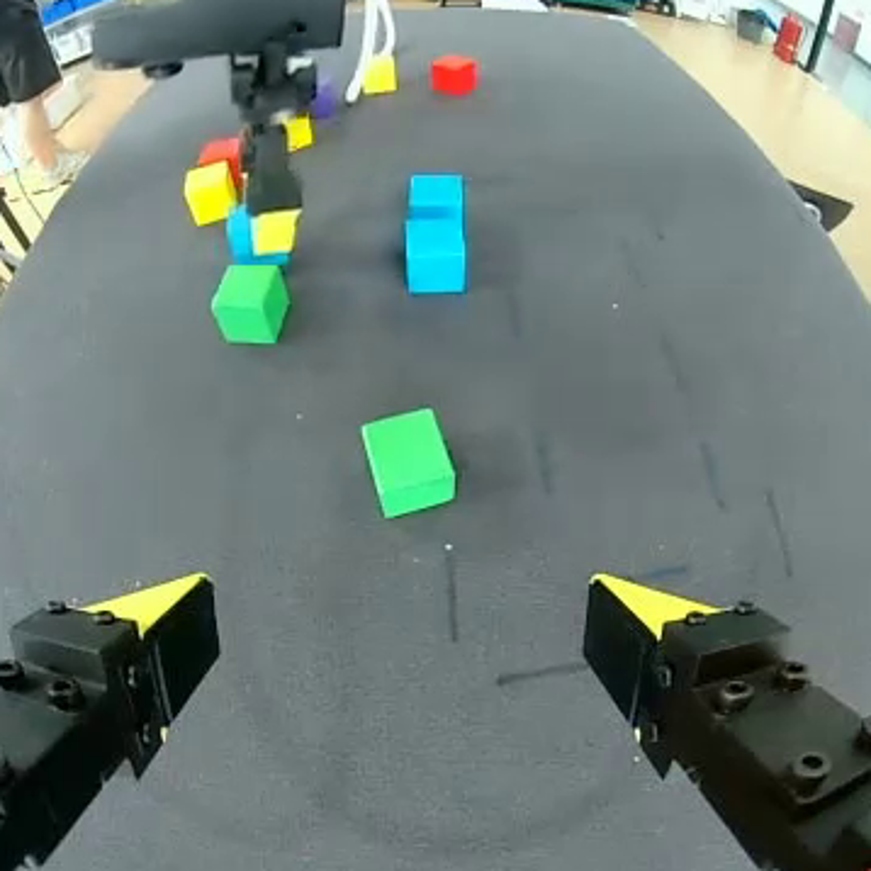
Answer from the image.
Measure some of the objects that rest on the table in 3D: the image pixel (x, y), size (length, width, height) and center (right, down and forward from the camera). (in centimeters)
- green cube: [412, 468]; [3.3, 2.9, 3.0]; [-1.1, 1.4, 21.0] cm
- green cube: [251, 302]; [3.3, 3.1, 3.0]; [-9.5, -6.6, 25.2] cm

